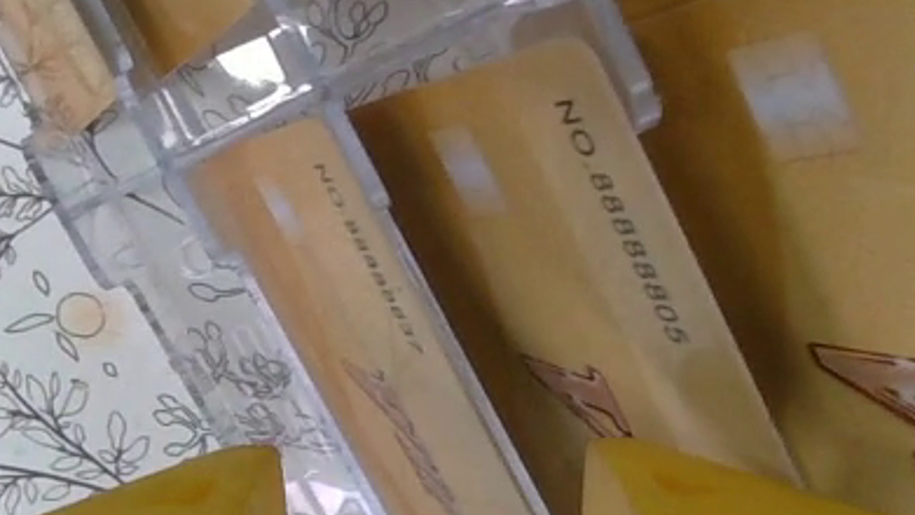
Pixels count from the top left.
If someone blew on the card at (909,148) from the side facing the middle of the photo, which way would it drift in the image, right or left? Right
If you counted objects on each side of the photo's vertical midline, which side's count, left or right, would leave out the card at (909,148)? Left
